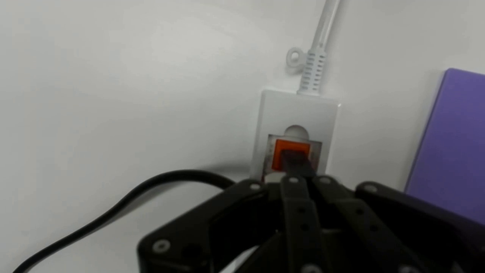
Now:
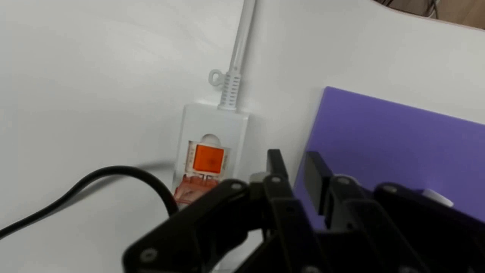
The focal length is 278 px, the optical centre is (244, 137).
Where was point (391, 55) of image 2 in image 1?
out of view
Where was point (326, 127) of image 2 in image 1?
[446, 119]
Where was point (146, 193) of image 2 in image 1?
hidden
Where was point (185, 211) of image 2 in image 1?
on the gripper
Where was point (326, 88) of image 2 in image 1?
[448, 70]
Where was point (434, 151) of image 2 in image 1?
out of view
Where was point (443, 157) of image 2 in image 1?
out of view
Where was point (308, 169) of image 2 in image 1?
on the gripper
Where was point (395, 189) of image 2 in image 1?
on the gripper
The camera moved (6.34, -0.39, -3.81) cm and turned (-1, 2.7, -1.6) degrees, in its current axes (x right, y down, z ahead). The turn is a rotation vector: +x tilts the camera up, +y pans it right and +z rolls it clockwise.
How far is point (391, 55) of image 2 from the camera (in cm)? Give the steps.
Match in image 1: out of view, so can't triangulate
Estimated depth ≈ 23.1 cm
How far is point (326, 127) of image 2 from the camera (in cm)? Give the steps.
Match in image 1: (446, 119)
Lens distortion: small
Without the rotation = (446, 119) rotated by (1, -2.7, 1.6) degrees = (427, 120)
Shift in x = 427 - 326 = 101 px
Pixels from centre = 427 - 244 = 183 px
Depth = (focal length * move right - pixels from centre * move ahead) / shift = (278 * 6.34 - 183 * (-3.81)) / 101 = (1762.52 - (-697.23)) / 101 = 2459.75 / 101 = 24.4 cm
